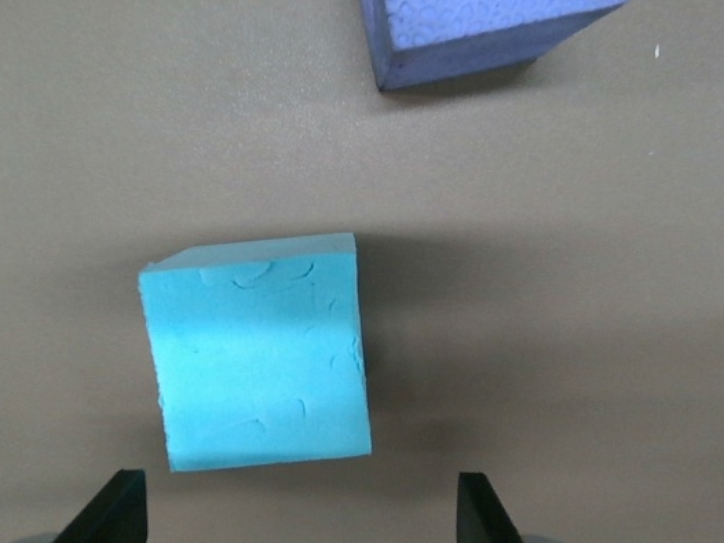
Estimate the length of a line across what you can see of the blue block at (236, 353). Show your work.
Real size ≈ 5.9 cm
Edge pixels: (154, 361), (361, 343)
Apparent size = sqrt((361 - 154)^2 + (361 - 343)^2) = 208 px
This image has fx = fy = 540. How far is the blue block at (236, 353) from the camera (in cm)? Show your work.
Depth = focal length * real size / apparent size = 540 * 5.9 / 208 = 15.3 cm
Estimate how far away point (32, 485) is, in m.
0.228
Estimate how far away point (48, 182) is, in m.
0.202
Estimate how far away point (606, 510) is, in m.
0.228
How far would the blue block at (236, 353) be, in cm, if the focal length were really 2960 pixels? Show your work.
Depth = focal length * real size / apparent size = 2960 * 5.9 / 208 = 84.0 cm
